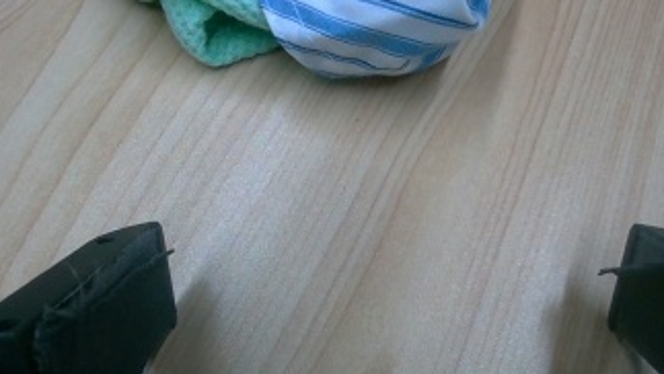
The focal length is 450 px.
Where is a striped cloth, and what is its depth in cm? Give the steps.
Position in the image: (352, 38)
Endpoints: (276, 39), (463, 39)
Apparent span = 463 - 276 = 187 px
Physical span: about 4.4 cm
Distance from the camera = focal length * physical span / apparent span = 450 * 4.4 / 187 = 10.6 cm
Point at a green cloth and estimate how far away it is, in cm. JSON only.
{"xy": [220, 27], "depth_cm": 12.2}
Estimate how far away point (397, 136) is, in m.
0.115
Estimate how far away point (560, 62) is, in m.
0.125
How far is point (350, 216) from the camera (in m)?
0.106
